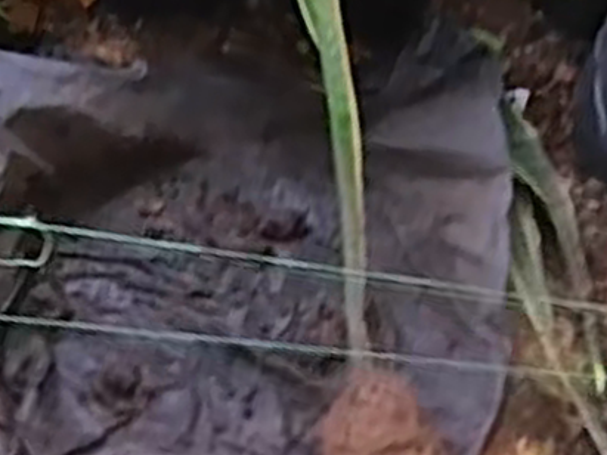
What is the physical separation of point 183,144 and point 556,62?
33.0 centimetres

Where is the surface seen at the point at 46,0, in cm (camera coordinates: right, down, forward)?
(-23.2, -20.4, 103.3)

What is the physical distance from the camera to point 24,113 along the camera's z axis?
88.2cm

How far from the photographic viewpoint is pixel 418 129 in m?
0.982

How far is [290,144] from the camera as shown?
101.8 centimetres

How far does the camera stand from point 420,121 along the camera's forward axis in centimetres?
98.4

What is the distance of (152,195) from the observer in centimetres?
96.4

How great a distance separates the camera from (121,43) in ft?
3.351

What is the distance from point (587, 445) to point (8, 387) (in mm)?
422

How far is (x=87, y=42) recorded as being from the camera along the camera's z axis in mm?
1018

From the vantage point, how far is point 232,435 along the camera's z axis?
0.881 meters

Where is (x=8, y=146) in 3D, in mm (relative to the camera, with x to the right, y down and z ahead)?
(-222, -60, 868)

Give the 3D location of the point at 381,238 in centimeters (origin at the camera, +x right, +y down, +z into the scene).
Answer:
(6.3, 0.8, 96.9)

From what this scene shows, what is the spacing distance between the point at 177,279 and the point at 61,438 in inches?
6.41

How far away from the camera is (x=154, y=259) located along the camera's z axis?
93.4 cm
